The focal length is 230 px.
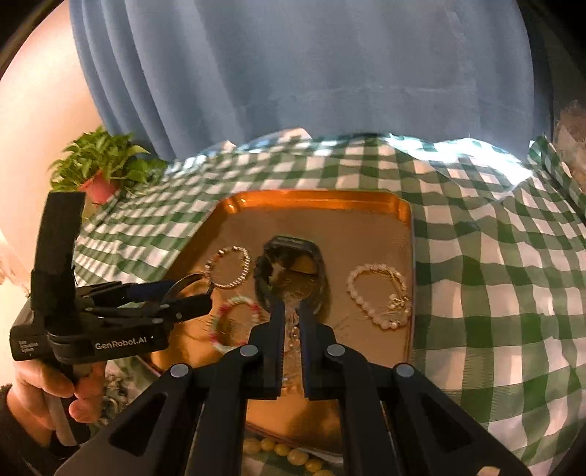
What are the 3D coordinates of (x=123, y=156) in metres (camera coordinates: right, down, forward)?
(-0.512, -0.280, 0.502)

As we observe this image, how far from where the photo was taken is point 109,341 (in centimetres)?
9.0

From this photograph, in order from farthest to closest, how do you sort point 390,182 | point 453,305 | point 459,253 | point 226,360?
1. point 390,182
2. point 459,253
3. point 453,305
4. point 226,360

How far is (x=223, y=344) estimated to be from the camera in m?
0.17

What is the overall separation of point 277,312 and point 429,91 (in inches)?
15.07

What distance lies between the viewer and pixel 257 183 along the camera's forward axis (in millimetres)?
363

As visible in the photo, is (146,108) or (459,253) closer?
(459,253)

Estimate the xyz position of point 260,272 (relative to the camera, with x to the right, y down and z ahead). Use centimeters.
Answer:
(-2.6, 2.0, 18.2)

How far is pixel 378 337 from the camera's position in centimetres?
14.6

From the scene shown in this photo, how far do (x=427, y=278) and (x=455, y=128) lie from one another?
29.3 centimetres

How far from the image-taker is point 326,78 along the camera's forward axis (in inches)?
11.87

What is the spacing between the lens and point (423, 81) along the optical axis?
233mm

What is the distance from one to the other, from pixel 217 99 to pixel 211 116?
0.245 ft

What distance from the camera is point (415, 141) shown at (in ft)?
1.14

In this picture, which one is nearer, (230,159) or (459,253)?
(459,253)

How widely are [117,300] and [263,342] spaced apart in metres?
0.18

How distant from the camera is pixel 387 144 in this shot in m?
0.36

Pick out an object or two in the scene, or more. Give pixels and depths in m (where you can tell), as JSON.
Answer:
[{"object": "blue curtain", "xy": [293, 73], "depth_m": 0.324}, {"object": "potted plant", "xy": [103, 165]}, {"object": "yellow bead bracelet", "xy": [289, 454]}, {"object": "clear bead bracelet", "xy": [292, 330]}, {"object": "pearl bracelet", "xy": [377, 297]}]
